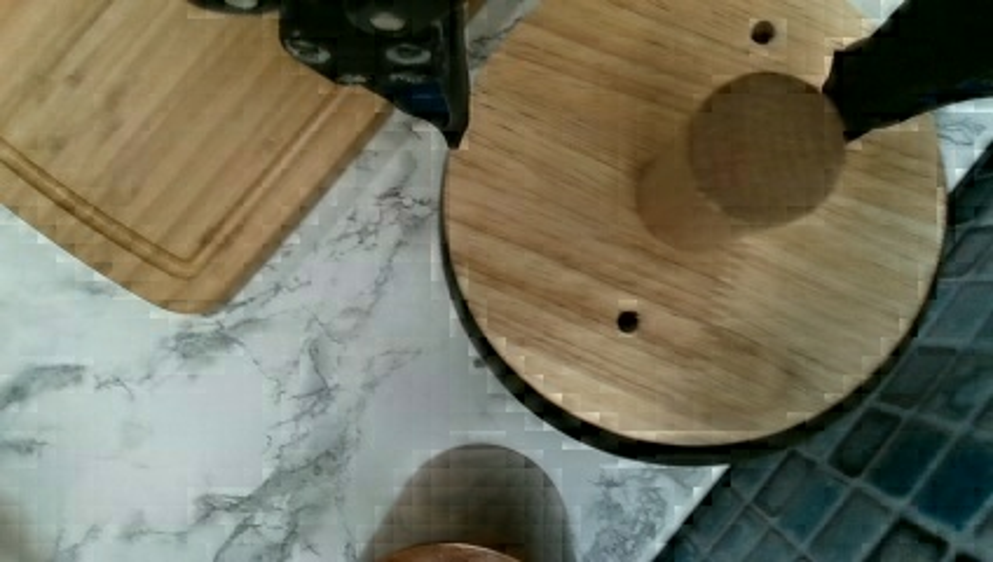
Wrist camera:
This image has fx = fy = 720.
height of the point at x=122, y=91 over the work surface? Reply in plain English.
Relative to the work surface, the height of the point at x=122, y=91 is 2.0 centimeters.

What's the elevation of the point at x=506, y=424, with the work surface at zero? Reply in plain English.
Relative to the work surface, the height of the point at x=506, y=424 is 0.0 centimeters.

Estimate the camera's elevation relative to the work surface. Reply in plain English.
The camera is 36.1 centimeters above the work surface.

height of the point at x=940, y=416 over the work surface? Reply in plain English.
Measured up from the work surface, the point at x=940, y=416 is at 8.9 centimeters.

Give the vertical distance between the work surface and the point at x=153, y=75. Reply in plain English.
Relative to the work surface, the height of the point at x=153, y=75 is 2.0 centimeters.

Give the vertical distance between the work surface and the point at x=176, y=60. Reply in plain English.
The point at x=176, y=60 is 2.0 centimeters above the work surface.

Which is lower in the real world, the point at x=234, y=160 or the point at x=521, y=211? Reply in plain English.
The one that's lower is the point at x=234, y=160.

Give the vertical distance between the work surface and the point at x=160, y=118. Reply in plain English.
The point at x=160, y=118 is 2.0 centimeters above the work surface.

